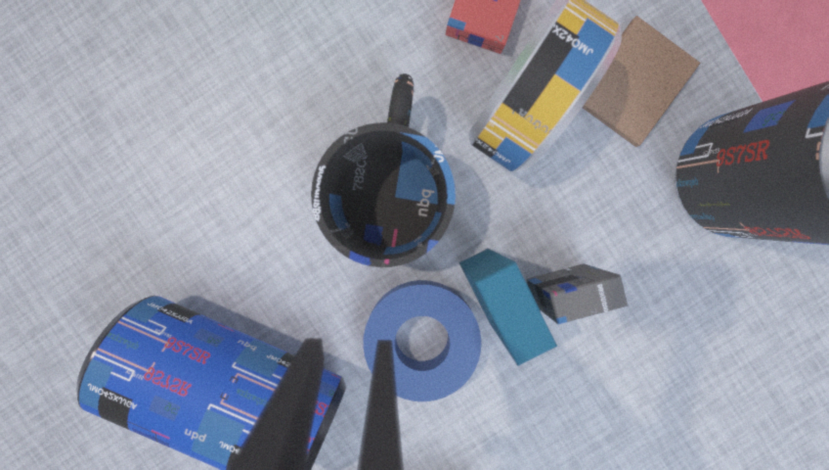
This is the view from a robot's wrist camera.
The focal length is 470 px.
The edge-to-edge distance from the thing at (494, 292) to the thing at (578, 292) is 0.3 inches.
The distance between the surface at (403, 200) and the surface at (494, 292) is 3.9 inches.
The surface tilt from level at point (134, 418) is 24 degrees.
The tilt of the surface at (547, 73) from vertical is 77 degrees.
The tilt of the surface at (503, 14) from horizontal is 0 degrees.
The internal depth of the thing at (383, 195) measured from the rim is 2.2 inches.
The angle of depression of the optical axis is 87 degrees.
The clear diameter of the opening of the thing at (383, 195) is 2.5 inches.
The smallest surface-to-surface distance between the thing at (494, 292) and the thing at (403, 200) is 0.9 inches.
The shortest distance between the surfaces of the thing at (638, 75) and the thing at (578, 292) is 3.0 inches.
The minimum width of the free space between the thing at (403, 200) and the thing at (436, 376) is 0.7 inches.
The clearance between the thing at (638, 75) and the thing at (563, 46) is 0.3 inches.
